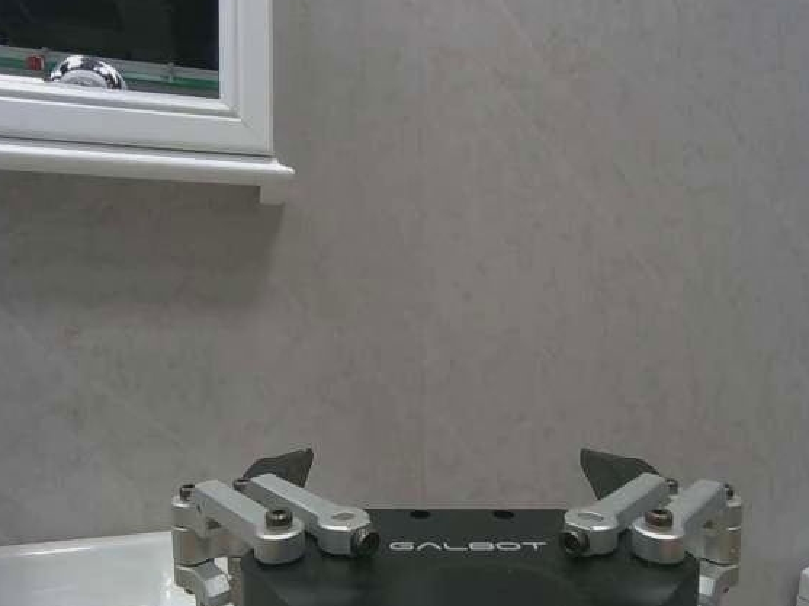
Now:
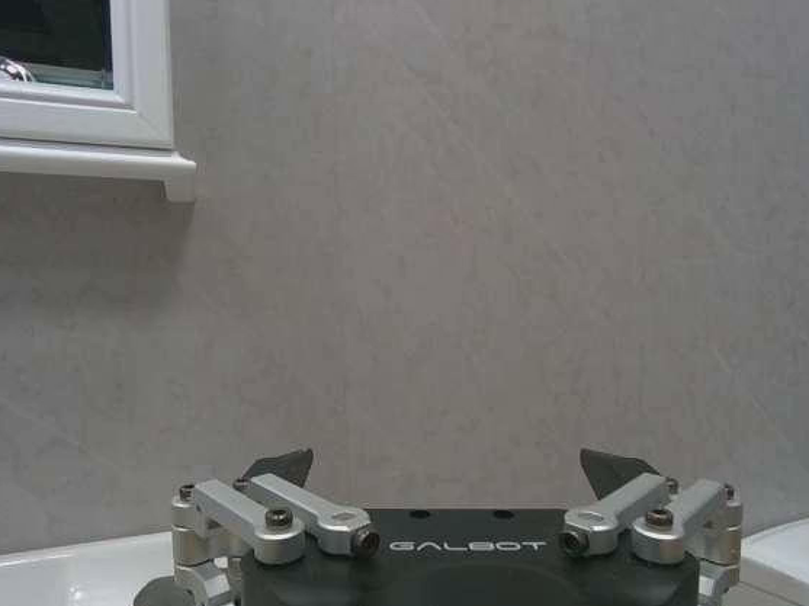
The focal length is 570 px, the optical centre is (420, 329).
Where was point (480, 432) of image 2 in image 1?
[553, 439]
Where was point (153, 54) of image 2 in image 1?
[257, 63]
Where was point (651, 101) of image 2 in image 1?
[741, 103]
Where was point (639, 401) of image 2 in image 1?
[716, 414]
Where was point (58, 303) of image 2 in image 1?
[157, 300]
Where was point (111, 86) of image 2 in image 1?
[215, 94]
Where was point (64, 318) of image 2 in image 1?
[162, 316]
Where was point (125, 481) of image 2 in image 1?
[213, 474]
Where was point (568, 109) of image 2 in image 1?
[654, 113]
